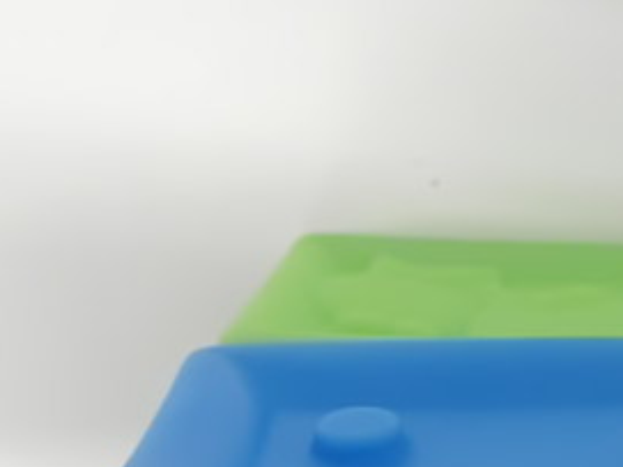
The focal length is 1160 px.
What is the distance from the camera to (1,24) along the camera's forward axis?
168 mm

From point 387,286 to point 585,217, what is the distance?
0.034 meters

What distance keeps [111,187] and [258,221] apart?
2.1 centimetres

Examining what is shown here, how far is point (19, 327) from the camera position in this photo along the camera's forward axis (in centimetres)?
17.6

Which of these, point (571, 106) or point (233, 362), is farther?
point (571, 106)

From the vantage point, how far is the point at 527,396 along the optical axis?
98 mm

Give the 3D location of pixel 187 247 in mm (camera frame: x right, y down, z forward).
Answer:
(-17, 2, 170)

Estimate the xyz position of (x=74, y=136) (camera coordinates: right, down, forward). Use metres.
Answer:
(-0.032, -0.013, 0.170)

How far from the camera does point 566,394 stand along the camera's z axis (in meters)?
0.098

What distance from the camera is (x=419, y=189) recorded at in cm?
16.4

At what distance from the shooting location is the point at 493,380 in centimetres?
10.0

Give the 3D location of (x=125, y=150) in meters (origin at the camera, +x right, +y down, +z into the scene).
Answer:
(-0.025, -0.011, 0.169)

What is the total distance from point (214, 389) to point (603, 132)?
7.9 cm

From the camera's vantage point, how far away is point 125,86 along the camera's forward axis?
0.549 feet

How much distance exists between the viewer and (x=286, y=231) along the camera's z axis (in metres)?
0.167

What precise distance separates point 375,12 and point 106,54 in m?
0.037

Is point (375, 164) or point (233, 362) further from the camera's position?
point (375, 164)

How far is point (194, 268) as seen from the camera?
17.0 cm

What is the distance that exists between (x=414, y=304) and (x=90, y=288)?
0.056 m

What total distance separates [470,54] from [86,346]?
0.069 meters
